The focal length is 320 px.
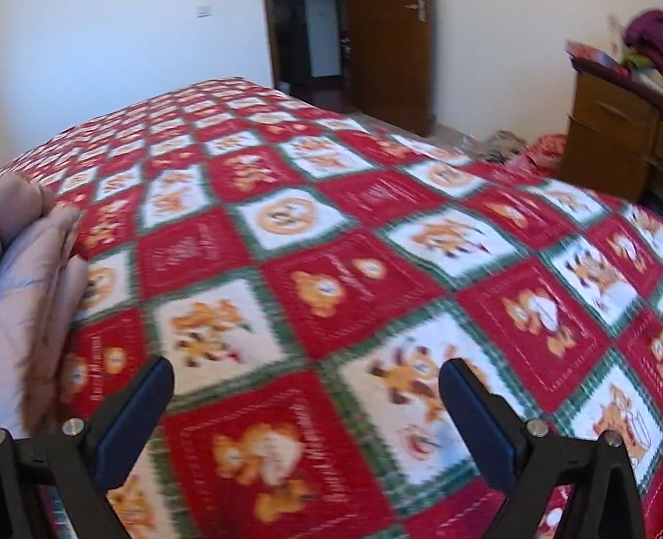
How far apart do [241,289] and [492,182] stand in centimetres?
28.3

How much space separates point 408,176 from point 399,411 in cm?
26.1

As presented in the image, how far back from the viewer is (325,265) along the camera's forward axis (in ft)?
0.754

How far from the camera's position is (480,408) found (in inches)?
3.06

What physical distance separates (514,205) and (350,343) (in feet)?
0.707

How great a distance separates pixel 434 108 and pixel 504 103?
60.3 centimetres

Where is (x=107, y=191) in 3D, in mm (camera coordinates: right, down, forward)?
(-328, -116, 376)

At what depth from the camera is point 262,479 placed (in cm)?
12.7

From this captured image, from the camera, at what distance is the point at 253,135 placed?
1.518ft

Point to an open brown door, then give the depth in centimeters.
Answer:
(386,17), 175.5 centimeters

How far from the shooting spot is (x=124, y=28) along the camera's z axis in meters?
1.276

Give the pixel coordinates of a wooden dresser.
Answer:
(636, 142)

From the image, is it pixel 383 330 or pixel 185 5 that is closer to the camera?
pixel 383 330

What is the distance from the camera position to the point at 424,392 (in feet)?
0.476

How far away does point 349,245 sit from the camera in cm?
24.5

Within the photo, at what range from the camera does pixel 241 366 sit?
0.174 meters

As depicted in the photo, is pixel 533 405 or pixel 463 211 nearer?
pixel 533 405

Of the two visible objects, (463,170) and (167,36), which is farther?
(167,36)

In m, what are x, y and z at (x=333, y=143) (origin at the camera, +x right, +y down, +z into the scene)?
(0.005, -0.173, 0.418)
